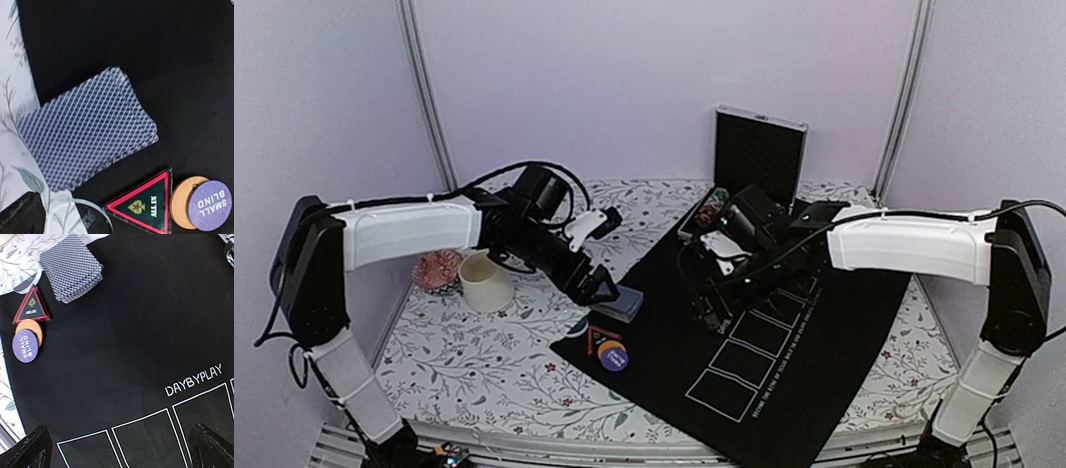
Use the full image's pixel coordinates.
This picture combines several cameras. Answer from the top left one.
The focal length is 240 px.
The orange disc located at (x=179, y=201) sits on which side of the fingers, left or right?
Right
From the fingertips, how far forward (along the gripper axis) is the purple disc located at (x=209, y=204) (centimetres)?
Approx. 6.6 cm
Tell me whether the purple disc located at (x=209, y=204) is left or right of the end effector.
Right
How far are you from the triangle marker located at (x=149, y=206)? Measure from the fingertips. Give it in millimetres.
Approx. 110 mm
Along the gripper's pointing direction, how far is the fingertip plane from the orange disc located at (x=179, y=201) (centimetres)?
Approx. 6.6 cm
